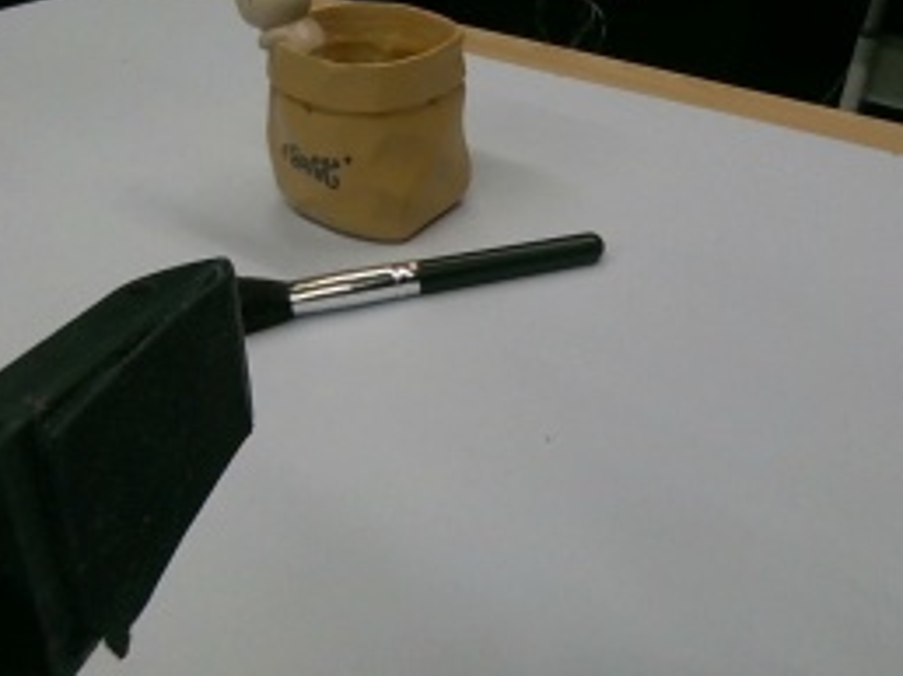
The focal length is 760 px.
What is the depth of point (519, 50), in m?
0.566
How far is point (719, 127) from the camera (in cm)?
41.4
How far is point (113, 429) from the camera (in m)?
0.064
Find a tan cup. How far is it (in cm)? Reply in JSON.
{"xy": [372, 166], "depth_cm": 28.9}
